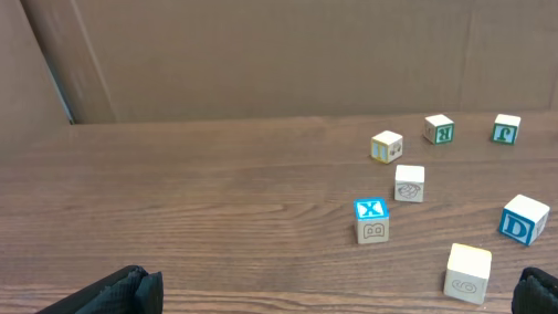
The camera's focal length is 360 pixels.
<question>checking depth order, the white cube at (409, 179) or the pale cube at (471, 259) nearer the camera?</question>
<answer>the pale cube</answer>
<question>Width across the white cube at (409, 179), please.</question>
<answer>30 millimeters</answer>
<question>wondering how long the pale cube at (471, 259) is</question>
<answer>41 millimeters</answer>
